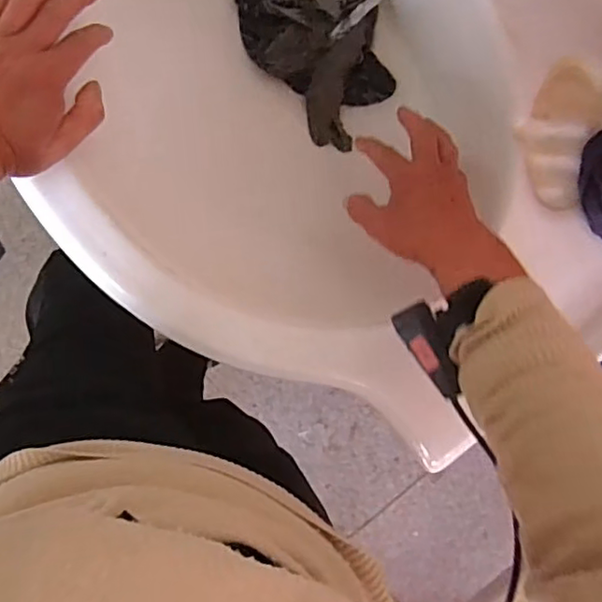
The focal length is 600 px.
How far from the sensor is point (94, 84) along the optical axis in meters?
0.42

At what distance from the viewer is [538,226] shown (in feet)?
1.68

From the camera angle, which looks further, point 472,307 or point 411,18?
point 411,18

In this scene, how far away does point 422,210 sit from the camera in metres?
0.45

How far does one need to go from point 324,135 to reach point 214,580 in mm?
441

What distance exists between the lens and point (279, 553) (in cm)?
33.1

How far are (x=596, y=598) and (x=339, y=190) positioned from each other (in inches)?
15.04

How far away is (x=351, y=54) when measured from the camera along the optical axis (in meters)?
0.55

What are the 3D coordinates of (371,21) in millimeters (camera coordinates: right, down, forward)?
(68, -271, 564)

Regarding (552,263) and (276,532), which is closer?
(276,532)

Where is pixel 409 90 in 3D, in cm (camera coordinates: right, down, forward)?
(11.0, -21.8, 60.8)

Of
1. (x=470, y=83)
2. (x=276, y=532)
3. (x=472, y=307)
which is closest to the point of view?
(x=276, y=532)

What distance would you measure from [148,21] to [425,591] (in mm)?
1295

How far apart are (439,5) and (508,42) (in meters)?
0.08

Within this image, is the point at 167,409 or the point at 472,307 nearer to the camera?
the point at 472,307

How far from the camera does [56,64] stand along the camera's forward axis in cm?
39.3

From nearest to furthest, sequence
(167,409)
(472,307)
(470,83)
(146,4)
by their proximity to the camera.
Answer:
(472,307), (146,4), (470,83), (167,409)

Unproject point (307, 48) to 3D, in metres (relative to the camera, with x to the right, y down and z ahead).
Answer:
(0.005, -0.239, 0.545)

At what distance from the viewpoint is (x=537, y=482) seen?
0.37 m

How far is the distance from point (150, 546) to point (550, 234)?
0.41 m

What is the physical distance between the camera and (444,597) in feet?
4.53

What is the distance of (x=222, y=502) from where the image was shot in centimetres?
34.5

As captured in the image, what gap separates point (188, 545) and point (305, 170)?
0.41 meters
